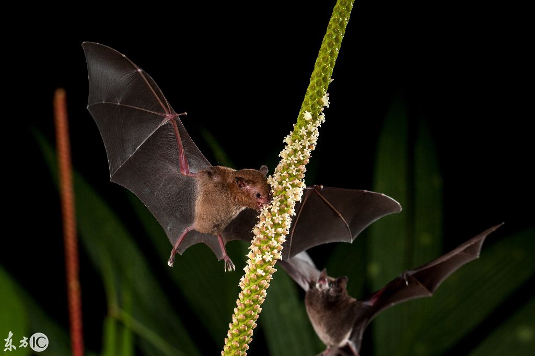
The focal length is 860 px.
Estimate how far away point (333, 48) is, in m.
0.499
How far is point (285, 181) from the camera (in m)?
0.534
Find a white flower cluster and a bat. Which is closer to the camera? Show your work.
White flower cluster: pixel (283, 197), depth ≈ 53.7 cm
Bat: pixel (192, 175), depth ≈ 66.5 cm
Comparison: 53.7 < 66.5
Answer: white flower cluster
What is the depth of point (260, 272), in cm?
53.4
